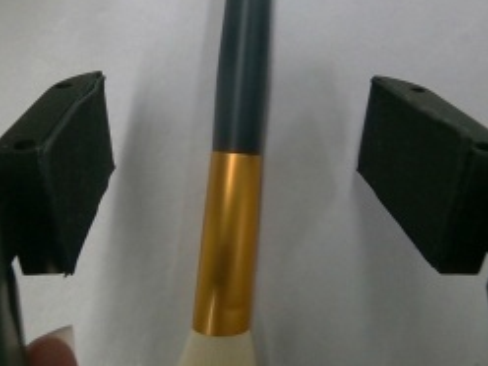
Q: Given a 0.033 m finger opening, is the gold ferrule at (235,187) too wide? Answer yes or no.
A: No.
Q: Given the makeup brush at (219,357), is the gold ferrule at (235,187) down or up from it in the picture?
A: Up.
